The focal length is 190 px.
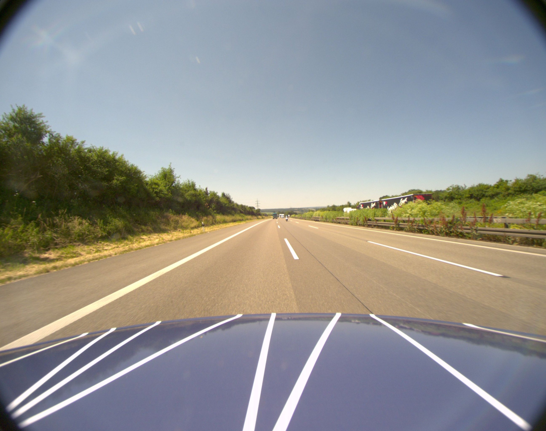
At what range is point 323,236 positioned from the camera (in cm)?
1469

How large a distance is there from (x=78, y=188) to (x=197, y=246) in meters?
10.0

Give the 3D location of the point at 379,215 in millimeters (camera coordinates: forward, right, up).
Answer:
(19193, 10503, 190)

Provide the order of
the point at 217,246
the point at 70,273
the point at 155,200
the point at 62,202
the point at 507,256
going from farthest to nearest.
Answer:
the point at 155,200, the point at 62,202, the point at 217,246, the point at 507,256, the point at 70,273

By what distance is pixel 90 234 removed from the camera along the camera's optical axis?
1082 centimetres

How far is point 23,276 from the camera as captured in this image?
5.92m

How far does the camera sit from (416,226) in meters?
13.3

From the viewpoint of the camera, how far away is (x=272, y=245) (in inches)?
427

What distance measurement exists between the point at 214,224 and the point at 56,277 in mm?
26944

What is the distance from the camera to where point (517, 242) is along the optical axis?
29.3 feet

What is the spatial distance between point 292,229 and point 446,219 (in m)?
13.1

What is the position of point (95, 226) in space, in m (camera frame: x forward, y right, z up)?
(11.68, -10.87, -0.54)

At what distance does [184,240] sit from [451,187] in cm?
5099

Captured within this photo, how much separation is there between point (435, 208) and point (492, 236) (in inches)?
205

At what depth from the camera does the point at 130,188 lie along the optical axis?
57.5 feet

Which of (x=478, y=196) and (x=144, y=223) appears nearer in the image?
(x=144, y=223)

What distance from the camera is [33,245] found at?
8.09m

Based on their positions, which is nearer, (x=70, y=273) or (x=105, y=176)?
(x=70, y=273)

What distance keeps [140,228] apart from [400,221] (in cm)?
2129

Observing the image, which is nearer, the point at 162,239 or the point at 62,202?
the point at 62,202

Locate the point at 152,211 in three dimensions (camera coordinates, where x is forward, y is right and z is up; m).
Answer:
(20.23, -12.83, 0.63)

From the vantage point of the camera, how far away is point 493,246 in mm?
8252

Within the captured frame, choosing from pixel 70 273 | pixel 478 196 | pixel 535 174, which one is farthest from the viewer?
pixel 478 196
